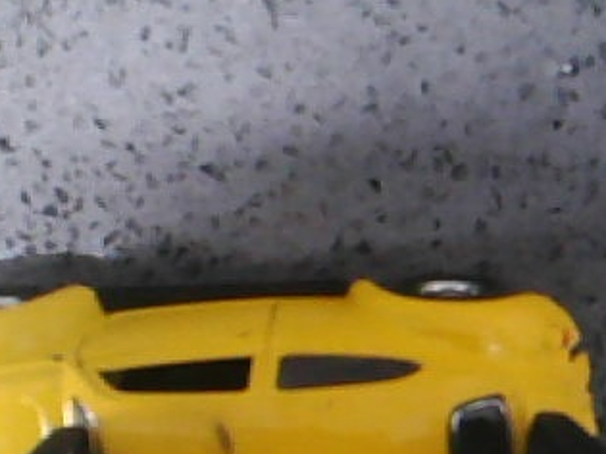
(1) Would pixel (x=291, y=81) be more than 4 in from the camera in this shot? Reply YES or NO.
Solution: YES
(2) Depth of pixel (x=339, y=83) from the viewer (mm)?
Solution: around 145 mm
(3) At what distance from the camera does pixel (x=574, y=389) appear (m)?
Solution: around 0.124 m
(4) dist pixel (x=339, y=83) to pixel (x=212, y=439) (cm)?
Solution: around 6.1 cm
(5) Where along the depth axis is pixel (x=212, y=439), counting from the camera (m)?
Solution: around 0.107 m
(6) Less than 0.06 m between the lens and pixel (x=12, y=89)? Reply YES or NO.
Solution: NO
